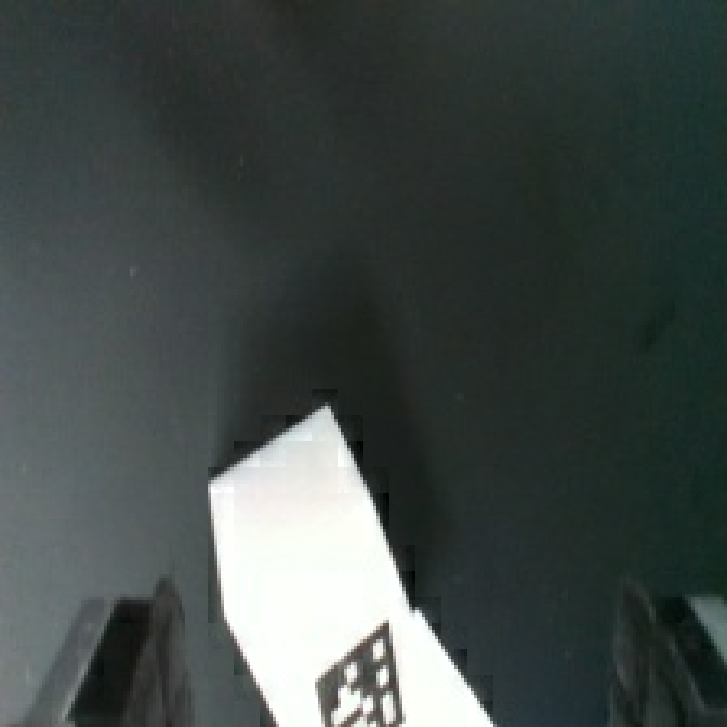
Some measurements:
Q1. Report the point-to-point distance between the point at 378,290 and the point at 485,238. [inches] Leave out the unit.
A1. 1.4

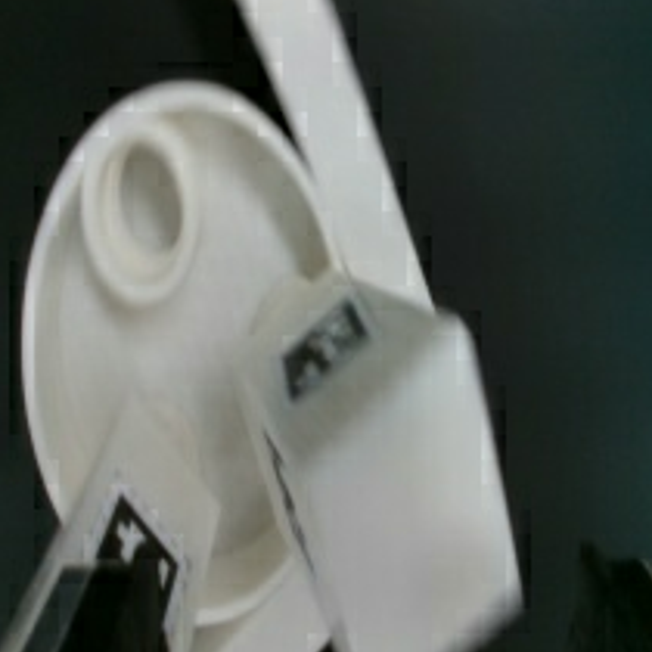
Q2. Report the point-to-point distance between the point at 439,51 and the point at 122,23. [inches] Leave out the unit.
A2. 4.3

